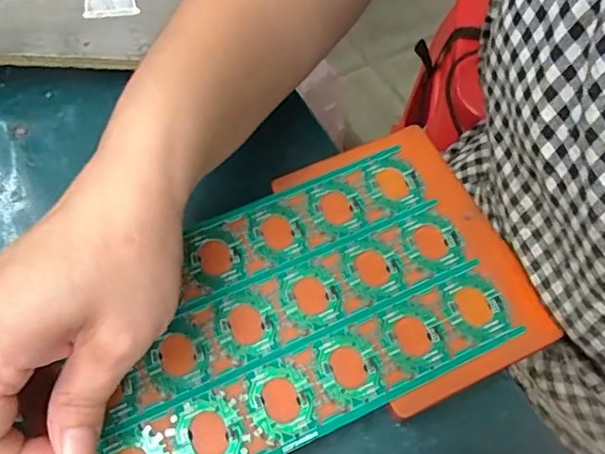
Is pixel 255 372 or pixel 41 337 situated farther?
pixel 255 372

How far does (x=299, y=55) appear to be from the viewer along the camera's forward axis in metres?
0.310

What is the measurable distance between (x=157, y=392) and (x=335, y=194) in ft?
0.438

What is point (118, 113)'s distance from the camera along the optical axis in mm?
238

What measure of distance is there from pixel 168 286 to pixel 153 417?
0.226ft

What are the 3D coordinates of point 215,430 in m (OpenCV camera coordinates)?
(-0.038, 0.089, 0.241)

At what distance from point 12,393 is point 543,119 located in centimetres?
22.2

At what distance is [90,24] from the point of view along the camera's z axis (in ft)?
1.170

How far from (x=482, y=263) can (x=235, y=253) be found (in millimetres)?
124

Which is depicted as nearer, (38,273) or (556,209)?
(38,273)

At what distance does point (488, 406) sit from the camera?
0.262 m

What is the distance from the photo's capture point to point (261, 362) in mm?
255

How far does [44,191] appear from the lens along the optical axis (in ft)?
1.046

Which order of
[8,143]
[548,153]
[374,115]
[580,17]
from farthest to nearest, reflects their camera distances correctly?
[374,115], [8,143], [548,153], [580,17]

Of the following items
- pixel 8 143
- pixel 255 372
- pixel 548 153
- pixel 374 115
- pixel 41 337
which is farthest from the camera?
pixel 374 115

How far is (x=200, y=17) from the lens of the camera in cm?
25.2

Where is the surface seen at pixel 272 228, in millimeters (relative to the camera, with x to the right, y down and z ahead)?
(-16, 1, 291)

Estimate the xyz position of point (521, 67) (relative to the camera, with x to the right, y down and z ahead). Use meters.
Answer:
(0.092, -0.067, 0.237)

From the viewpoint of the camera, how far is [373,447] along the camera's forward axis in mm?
252

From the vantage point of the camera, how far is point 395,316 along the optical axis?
267mm

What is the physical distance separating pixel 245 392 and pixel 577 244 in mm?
154

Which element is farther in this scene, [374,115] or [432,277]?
[374,115]

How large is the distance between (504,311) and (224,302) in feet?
0.443
